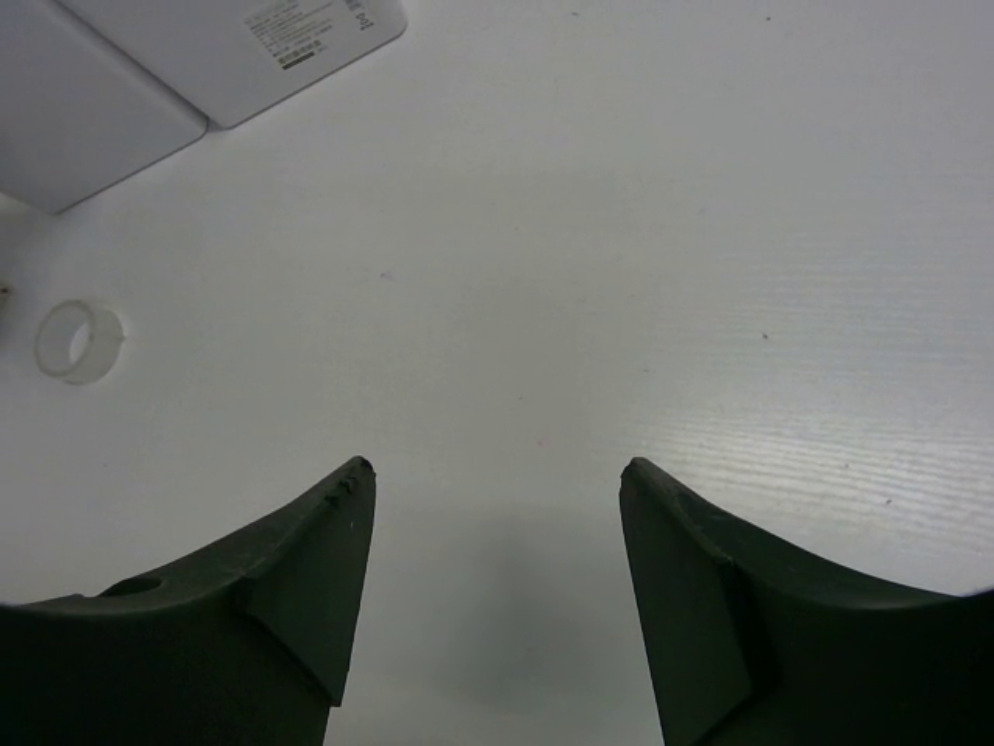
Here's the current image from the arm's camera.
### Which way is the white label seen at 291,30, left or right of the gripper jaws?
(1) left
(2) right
(1) left

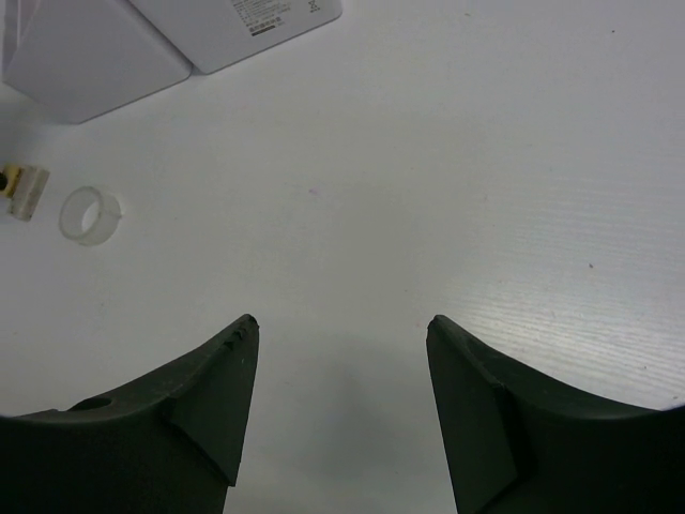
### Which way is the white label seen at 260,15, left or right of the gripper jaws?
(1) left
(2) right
(1) left

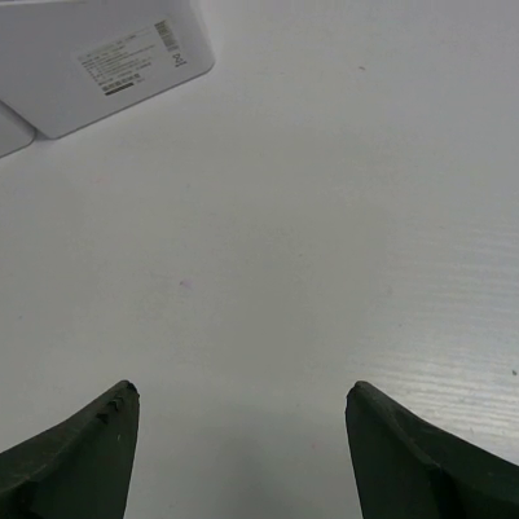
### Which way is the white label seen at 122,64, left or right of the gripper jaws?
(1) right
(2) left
(2) left

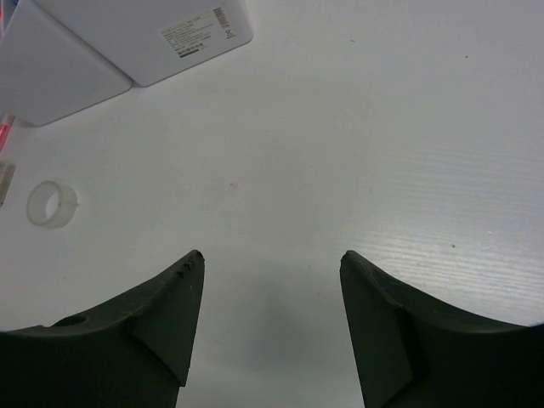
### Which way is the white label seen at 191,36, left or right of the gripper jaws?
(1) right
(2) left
(2) left

